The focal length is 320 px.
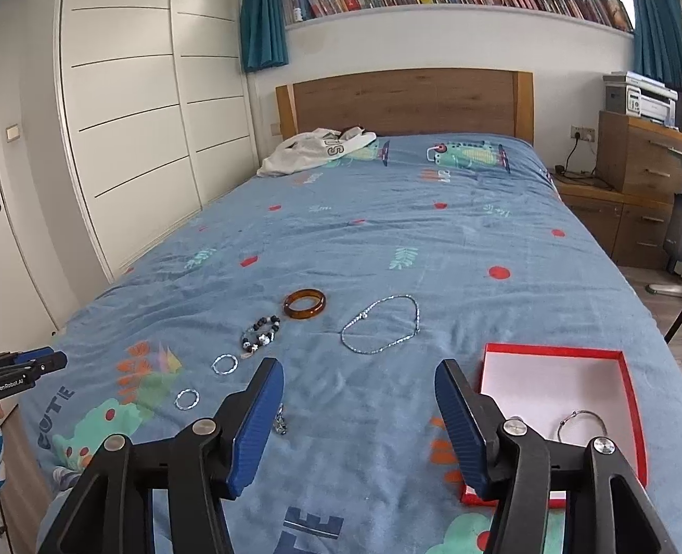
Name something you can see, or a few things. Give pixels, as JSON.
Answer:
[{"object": "silver bangle", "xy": [580, 421]}, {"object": "red box", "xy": [628, 397]}]

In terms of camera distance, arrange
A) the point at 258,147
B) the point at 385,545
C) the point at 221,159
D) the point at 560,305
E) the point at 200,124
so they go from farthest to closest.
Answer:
the point at 258,147, the point at 221,159, the point at 200,124, the point at 560,305, the point at 385,545

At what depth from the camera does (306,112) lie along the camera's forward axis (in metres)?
1.854

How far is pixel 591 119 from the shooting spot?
130.0 centimetres

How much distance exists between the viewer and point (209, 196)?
1.740 meters

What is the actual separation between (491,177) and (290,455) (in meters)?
1.209

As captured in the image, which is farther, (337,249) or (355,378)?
(337,249)

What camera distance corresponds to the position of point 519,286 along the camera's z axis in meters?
0.520

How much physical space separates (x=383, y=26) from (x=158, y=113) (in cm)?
134.3

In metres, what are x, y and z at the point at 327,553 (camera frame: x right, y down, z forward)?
(-0.018, 0.267, 0.224)

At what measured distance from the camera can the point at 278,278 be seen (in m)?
0.645

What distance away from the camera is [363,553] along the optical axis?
0.218 m

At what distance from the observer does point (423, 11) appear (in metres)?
1.332

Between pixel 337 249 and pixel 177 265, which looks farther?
pixel 177 265

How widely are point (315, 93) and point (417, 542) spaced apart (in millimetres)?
2107

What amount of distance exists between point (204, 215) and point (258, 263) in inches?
24.57

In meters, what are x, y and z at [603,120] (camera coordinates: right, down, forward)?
(1.499, -0.924, 1.216)

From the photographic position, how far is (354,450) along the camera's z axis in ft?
1.039
